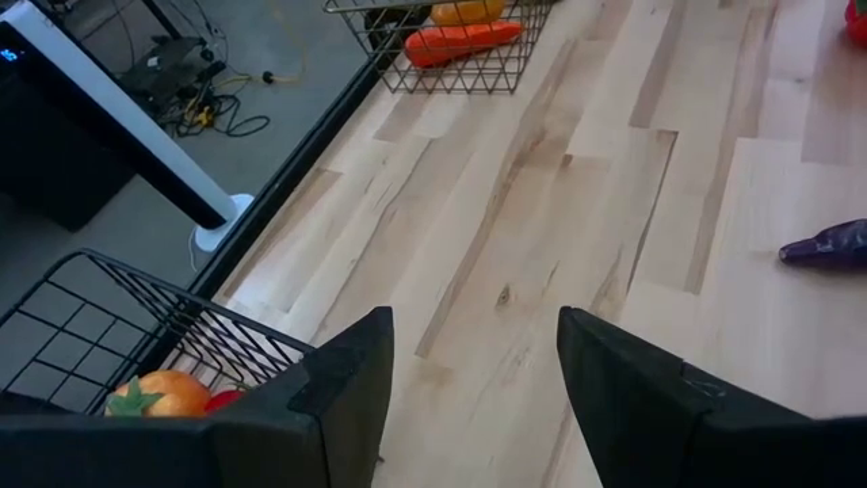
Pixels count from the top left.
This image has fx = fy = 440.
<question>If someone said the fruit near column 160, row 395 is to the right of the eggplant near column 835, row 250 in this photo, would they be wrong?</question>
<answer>Yes</answer>
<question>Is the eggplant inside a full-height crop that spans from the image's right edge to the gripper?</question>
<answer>Yes</answer>
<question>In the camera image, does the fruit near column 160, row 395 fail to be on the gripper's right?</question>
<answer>Yes</answer>
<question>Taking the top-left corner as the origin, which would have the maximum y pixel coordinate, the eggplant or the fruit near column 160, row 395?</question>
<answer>The fruit</answer>
